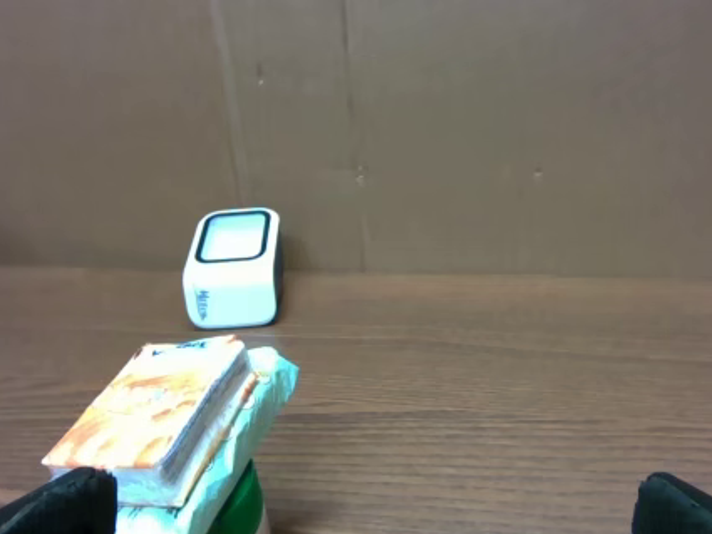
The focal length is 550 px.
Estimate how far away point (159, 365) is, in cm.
23.2
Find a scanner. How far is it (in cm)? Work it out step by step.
Location: (235, 265)
Edge pixels: (185, 268), (280, 268)
Size in the image = 280 - 185 = 95 px
True size: about 9.3 cm
Distance = focal length * true size / size in the image = 550 * 9.3 / 95 = 53.8 cm
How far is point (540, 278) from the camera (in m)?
0.60
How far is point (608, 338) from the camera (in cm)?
47.9
